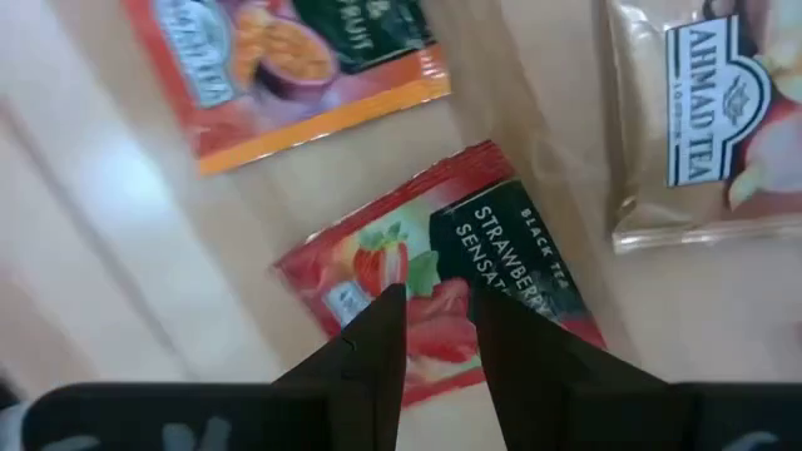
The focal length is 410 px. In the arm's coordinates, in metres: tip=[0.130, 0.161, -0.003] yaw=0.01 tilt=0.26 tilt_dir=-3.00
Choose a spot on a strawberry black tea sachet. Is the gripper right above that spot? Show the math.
Strawberry black tea sachet: pixel (453, 233)
Where the gripper would land: (440, 297)
Error right in the image ~ 0.002 m
Error up in the image ~ 0.017 m
Image right, in the arm's axes = (cos(yaw), sin(yaw)) = (cos(0.01), sin(0.01)) = (1.000, 0.010)
Image up, in the arm's axes = (-sin(yaw), cos(yaw)) = (-0.010, 1.000)
Move = error right * image right + error up * image up = 0.002 * (1.000, 0.010) + 0.017 * (-0.010, 1.000) = (0.002, 0.017) m
New position = tip + move = (0.130, 0.161) + (0.002, 0.017) = (0.132, 0.178) m
Length of the move = sqrt(0.002**2 + 0.017**2) = 0.017 m
Lined up (within 0.02 m)? 0.017 < 0.02, so yes
